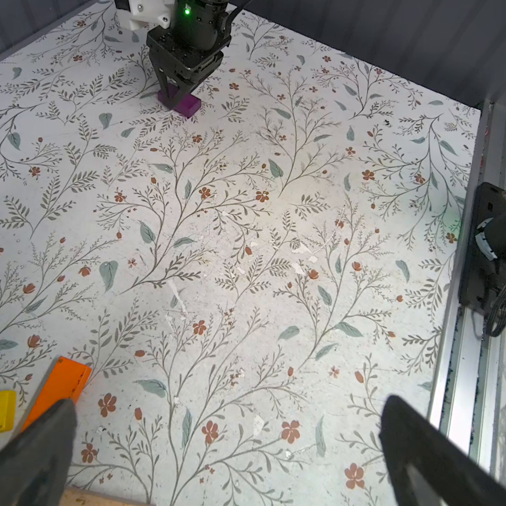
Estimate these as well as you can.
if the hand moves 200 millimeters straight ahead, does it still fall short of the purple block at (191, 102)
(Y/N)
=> Y
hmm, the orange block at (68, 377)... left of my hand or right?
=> Left!
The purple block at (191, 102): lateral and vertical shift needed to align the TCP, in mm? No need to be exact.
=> 50 millimeters to the left and 48 millimeters up should do it.
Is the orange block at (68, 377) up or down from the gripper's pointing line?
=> In the gripper's own frame, the vertical direction toward the orange block at (68, 377) is down.
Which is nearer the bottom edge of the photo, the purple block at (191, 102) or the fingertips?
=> The fingertips are nearer the bottom of the photo than the purple block at (191, 102).
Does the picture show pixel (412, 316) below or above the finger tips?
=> Pixel (412, 316) appears above the finger tips in the picture.
